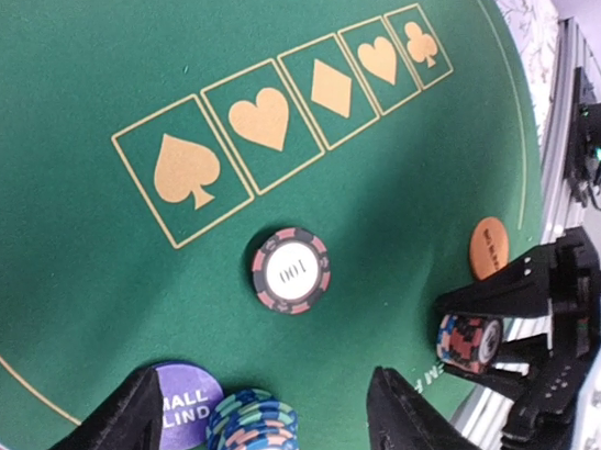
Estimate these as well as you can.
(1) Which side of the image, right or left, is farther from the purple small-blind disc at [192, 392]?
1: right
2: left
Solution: 1
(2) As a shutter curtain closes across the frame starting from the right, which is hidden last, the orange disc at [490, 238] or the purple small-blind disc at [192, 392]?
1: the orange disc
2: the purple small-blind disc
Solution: 2
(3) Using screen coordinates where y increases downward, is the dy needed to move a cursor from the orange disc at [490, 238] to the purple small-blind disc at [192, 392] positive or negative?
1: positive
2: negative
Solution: 1
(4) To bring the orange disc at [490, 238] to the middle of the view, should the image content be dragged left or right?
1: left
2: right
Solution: 1
